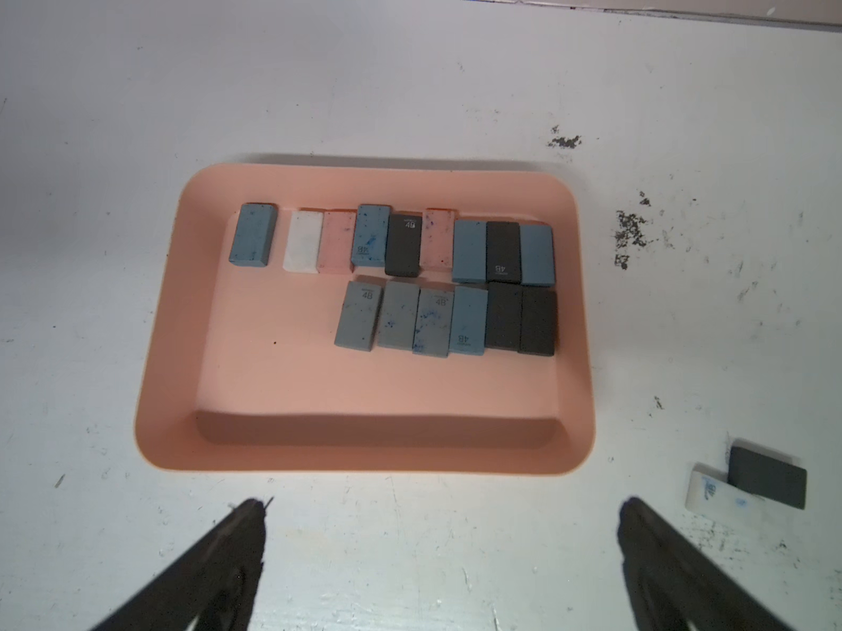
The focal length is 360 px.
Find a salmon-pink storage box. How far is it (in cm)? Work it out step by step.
Pixel: (256, 398)
Endpoints: (156, 316), (585, 320)
Span in pixels = sqrt((585 - 156)^2 + (320 - 316)^2) = 429 px
Real span ≈ 27.6 cm
Distance = focal length * real span / span in pixels = 360 * 27.6 / 429 = 23.2 cm
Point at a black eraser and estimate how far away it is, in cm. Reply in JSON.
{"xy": [762, 475], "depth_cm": 23.9}
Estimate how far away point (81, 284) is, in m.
0.266
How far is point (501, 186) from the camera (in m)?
0.259
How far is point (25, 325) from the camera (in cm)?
25.8
